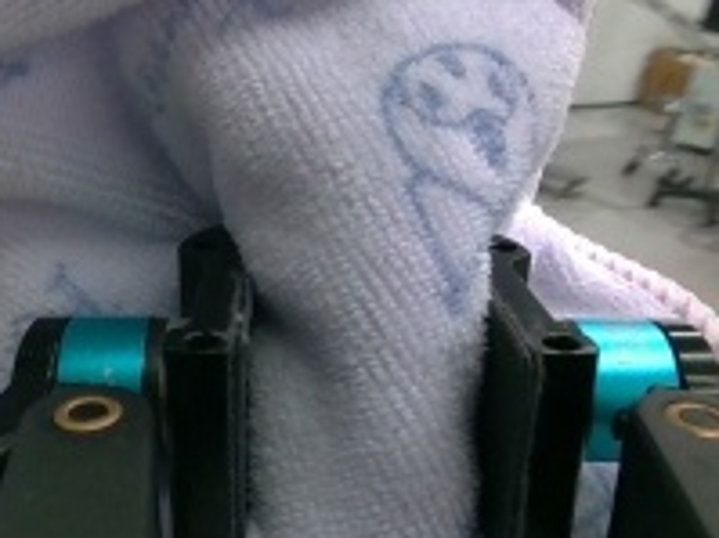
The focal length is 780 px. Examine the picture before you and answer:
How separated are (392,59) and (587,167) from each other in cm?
443.0

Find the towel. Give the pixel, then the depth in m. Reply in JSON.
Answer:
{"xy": [265, 160], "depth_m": 0.083}

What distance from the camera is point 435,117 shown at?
0.09m

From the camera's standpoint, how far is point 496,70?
3.51 inches

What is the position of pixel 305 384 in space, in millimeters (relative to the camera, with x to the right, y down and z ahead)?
(-6, 13, 88)

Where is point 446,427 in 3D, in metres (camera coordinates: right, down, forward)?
(0.009, 0.017, 0.088)

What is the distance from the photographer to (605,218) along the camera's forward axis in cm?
351.2

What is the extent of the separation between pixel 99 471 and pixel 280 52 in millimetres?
46

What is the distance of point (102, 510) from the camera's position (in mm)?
58

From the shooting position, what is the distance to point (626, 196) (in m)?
3.91

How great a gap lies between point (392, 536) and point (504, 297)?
29 millimetres

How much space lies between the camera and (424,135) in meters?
0.09

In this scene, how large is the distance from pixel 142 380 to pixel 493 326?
0.125 feet

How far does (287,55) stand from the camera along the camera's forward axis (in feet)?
0.27

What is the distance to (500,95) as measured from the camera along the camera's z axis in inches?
3.53
